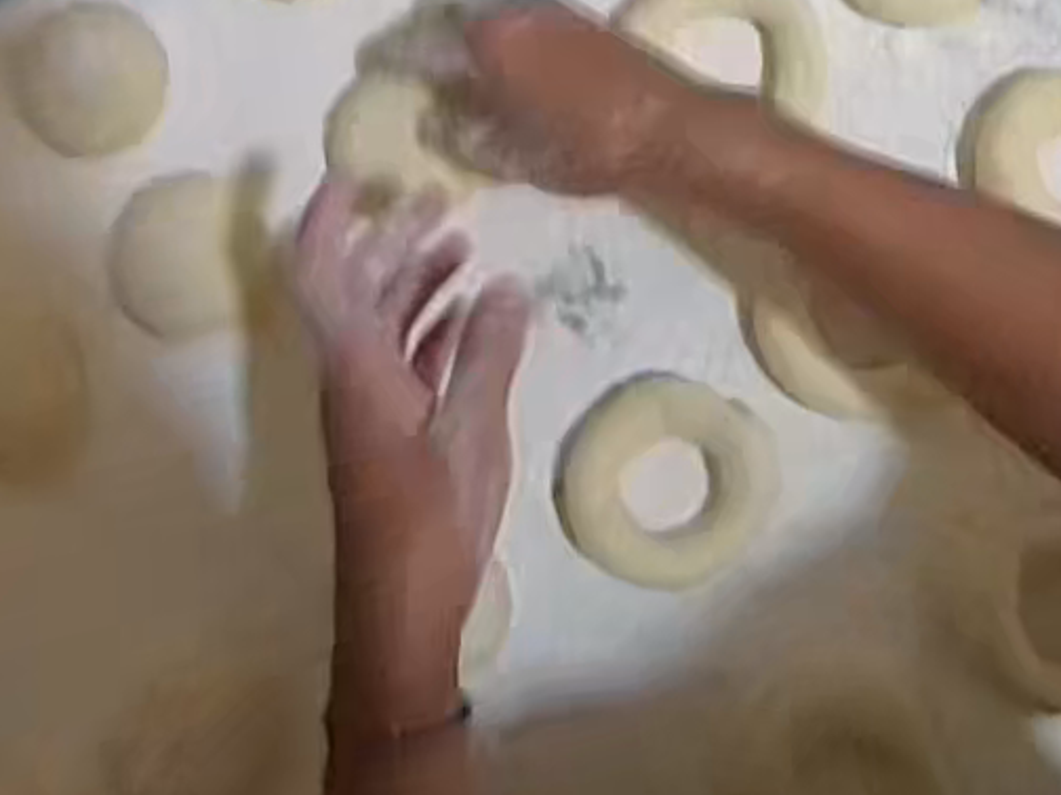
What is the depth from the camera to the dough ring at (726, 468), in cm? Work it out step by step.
Opposite edges: (553, 483), (778, 483)
Real size across the view ≈ 8.7 cm
Size in the image = 778 - 553 = 225 px
Focal length ≈ 1400 px
Depth = focal length * real size / size in the image = 1400 * 8.7 / 225 = 54.1 cm
